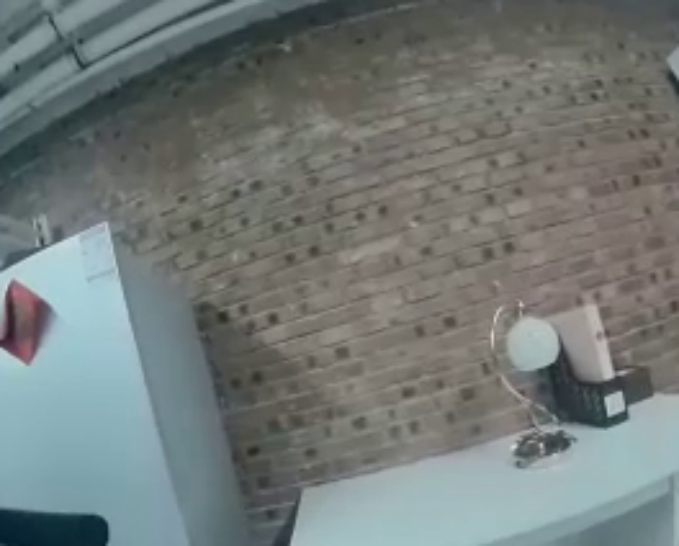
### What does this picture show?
It shows a tilted view of a room with a brick wall, a tall white cabinet on the left, and a white surface on the right holding a lamp and a black holder.

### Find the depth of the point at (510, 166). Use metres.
1.44

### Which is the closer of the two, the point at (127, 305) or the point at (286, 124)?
point at (127, 305)

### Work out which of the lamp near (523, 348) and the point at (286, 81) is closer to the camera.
lamp near (523, 348)

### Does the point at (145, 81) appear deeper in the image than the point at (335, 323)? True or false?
true

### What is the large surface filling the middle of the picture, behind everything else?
It is a brick wall.

